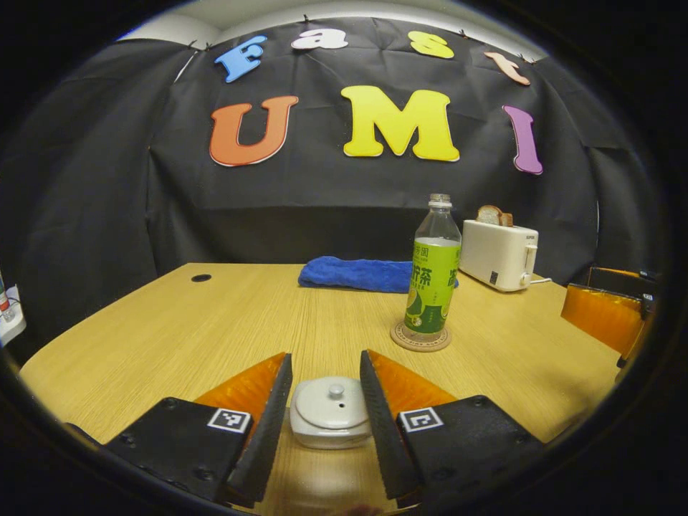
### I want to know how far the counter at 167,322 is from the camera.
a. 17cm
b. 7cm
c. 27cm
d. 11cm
c

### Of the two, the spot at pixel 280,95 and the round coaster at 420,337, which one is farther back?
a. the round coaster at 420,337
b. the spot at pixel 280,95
b

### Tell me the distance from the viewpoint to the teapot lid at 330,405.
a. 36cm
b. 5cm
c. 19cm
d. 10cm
d

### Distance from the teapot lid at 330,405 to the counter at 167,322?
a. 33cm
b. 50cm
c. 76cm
a

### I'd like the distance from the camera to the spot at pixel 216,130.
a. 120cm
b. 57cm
b

